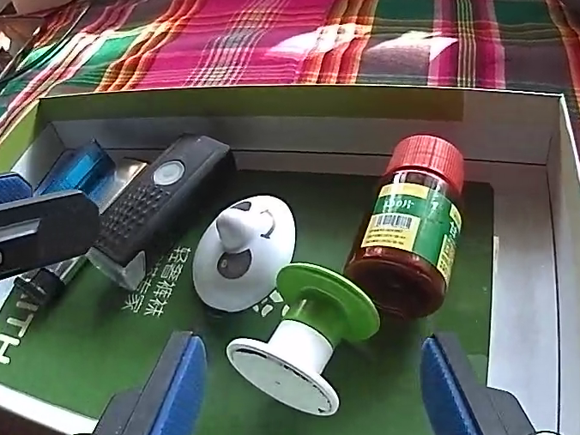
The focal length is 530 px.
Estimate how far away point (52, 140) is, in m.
0.253
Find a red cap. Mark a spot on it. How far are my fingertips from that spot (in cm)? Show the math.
Where the fingertips would meet: at (312, 357), depth ≈ 12.9 cm
Red cap: at (419, 153), depth ≈ 17.4 cm
Ahead = object depth − fingertip depth = 17.4 − 12.9 = 4.5 cm
Right of the fingertips ≈ 3.6 cm
Down from the fingertips ≈ -5.6 cm
Straight-line distance = √(ahead² + right² + down²) = √(4.5² + 3.6² + (-5.6)²) = 8.0 cm
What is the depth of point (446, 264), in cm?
15.1
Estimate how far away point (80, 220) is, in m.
0.137
